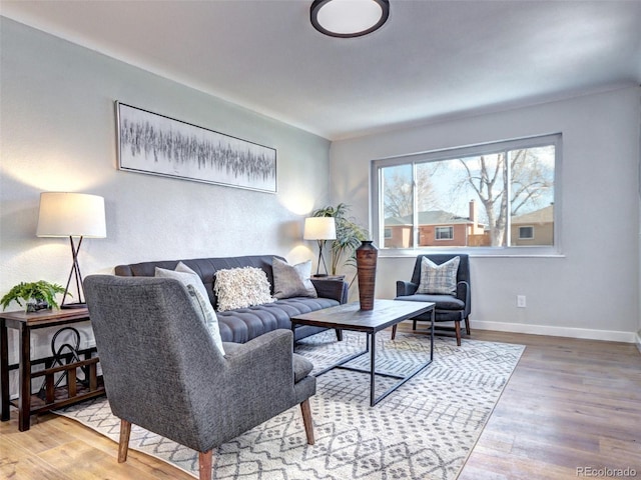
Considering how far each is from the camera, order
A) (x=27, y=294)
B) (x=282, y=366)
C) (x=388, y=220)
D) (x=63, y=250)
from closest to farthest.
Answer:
(x=282, y=366) → (x=27, y=294) → (x=63, y=250) → (x=388, y=220)

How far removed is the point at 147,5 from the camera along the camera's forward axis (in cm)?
237

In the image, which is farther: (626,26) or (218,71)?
(218,71)

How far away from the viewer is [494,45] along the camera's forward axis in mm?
2896

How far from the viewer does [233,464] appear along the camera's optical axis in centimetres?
174

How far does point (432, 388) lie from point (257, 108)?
3227 mm

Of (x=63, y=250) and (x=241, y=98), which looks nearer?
(x=63, y=250)

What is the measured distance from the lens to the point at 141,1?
2.33 metres

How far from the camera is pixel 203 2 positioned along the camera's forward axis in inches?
92.4

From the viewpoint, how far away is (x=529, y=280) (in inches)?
166

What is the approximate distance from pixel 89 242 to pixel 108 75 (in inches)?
50.2

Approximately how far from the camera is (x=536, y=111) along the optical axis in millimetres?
4168

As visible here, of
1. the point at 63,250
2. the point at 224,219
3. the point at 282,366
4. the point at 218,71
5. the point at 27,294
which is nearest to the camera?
the point at 282,366

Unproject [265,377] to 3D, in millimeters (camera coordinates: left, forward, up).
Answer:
(225, 1628, -568)

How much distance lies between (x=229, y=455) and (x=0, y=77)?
2601mm

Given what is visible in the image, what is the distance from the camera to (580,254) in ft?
13.0

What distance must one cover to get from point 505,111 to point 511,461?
12.2 ft

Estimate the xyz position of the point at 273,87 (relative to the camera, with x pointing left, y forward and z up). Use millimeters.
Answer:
(433, 3672, 1422)

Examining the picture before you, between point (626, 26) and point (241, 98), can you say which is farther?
point (241, 98)

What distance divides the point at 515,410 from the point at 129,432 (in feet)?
6.71

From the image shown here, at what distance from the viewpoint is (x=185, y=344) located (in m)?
1.34

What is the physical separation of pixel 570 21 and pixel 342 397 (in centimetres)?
286

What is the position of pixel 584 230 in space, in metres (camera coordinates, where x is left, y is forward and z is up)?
(-2.63, 3.93, 0.09)
